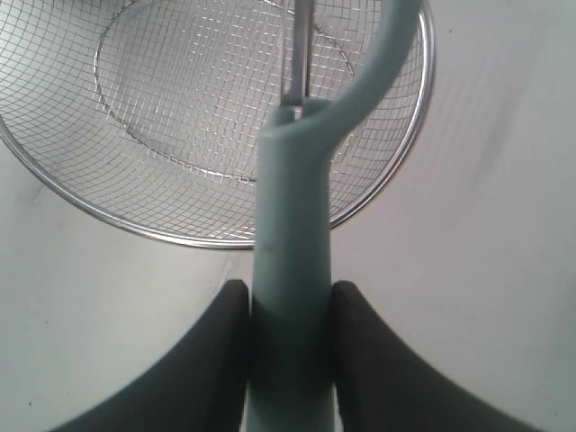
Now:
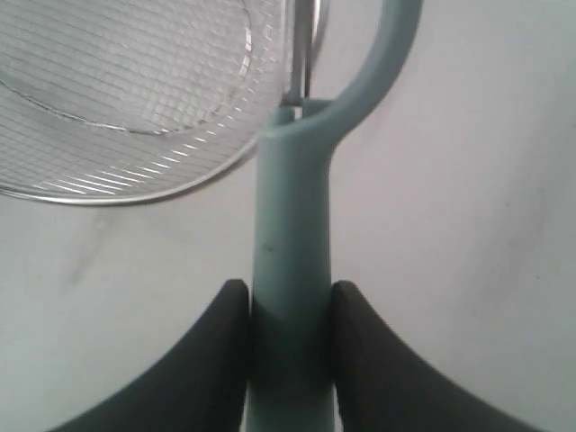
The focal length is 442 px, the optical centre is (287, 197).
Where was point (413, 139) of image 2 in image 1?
[525, 172]
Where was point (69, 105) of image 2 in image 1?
[197, 159]
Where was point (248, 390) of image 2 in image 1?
on the gripper
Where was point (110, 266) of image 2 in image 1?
hidden
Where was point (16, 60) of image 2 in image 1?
[153, 123]
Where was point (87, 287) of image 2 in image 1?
hidden
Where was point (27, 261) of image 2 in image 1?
[162, 296]
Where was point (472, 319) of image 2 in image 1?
out of view
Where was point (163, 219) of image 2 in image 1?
hidden
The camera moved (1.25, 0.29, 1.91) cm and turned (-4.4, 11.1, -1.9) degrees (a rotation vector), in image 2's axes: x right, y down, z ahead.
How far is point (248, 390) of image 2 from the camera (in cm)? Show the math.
In image 1: it moves with the camera, so can't triangulate
Depth by eye ≈ 10.5 cm
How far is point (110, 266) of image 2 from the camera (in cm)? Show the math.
In image 1: hidden, so can't triangulate
Depth by eye ≈ 28.3 cm
